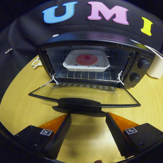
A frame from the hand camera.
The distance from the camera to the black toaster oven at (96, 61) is 259mm.
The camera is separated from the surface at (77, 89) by 255mm.
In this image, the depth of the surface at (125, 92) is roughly 229mm.
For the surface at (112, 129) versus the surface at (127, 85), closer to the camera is the surface at (112, 129).
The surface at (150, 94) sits 210mm from the camera.
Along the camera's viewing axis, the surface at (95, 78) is 226mm out.
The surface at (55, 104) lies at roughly 223mm from the camera.
